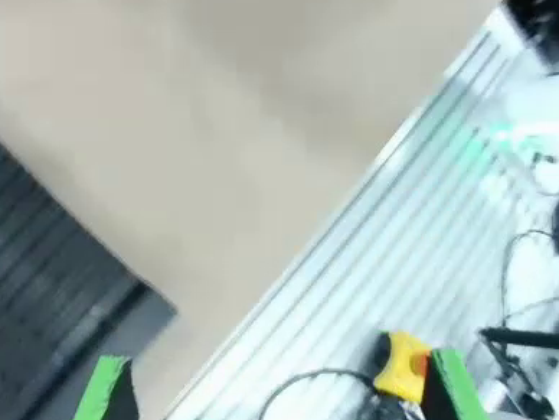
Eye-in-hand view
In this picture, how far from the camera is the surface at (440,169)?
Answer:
30.4 in
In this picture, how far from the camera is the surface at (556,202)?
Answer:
35.3 in
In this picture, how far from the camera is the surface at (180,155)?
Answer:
17.3 in
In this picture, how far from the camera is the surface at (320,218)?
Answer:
19.6 in
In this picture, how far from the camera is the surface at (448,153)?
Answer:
30.8 in
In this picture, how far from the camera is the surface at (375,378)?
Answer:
27.2 in
